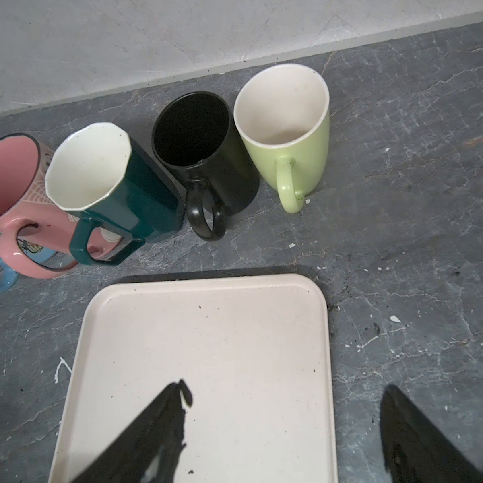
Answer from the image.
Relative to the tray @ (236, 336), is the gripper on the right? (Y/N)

Y

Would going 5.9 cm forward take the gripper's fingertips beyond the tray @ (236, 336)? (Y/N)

N

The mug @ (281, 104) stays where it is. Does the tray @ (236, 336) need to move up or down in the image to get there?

up

